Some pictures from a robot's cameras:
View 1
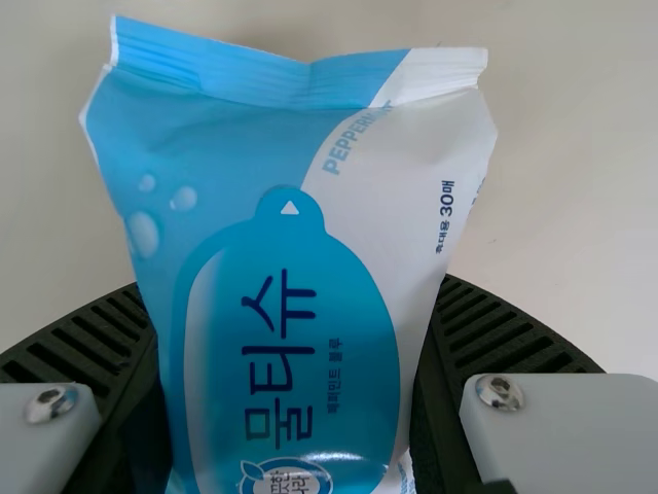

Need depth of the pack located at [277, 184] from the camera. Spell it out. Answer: Seven centimetres
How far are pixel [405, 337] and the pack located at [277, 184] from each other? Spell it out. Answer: Four centimetres
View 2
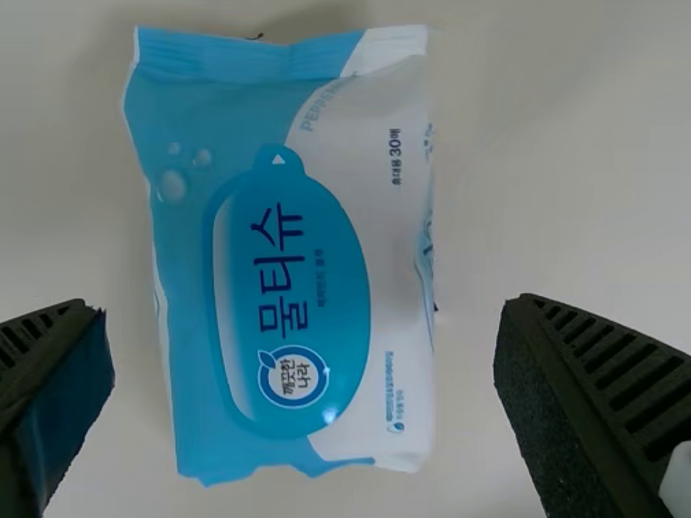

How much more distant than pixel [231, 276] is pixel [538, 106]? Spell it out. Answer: Five centimetres
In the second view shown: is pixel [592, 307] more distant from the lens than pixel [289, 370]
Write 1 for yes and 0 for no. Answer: 1
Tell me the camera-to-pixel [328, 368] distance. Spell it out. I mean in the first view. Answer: Eight centimetres
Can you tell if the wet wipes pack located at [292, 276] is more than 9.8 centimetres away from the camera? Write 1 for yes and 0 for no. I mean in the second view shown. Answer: 1
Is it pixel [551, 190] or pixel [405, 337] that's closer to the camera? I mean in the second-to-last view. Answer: Pixel [405, 337]
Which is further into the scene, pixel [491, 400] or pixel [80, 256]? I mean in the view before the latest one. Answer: Pixel [80, 256]
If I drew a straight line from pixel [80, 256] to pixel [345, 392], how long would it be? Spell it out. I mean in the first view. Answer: Ten centimetres
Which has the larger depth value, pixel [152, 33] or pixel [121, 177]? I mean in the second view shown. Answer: Pixel [121, 177]
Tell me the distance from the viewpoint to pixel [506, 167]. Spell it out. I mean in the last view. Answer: Eighteen centimetres
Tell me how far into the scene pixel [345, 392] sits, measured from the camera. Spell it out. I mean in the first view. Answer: Eight centimetres
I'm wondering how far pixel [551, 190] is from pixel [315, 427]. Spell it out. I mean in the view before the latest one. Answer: Thirteen centimetres
